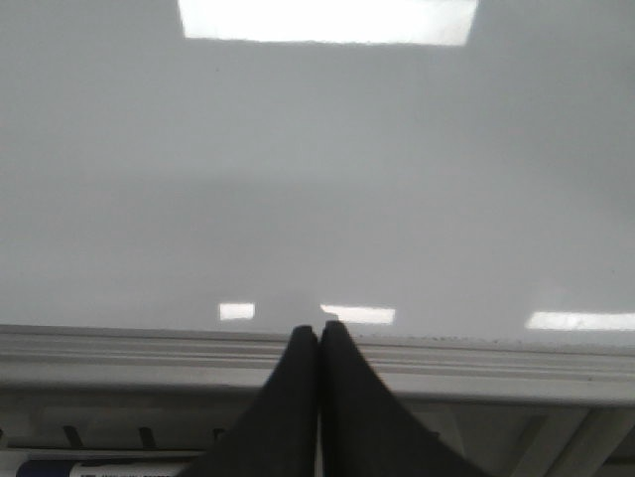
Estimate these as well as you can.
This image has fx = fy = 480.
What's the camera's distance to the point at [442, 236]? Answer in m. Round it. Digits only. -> 0.19
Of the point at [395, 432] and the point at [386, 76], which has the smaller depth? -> point at [395, 432]
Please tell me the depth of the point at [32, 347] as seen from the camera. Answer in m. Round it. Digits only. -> 0.16
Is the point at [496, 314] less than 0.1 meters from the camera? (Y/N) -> N
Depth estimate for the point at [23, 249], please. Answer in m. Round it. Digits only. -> 0.18
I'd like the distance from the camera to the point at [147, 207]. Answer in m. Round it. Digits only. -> 0.18
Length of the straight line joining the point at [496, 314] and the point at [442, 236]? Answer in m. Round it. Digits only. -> 0.04
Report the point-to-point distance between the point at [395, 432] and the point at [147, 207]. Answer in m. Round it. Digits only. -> 0.14
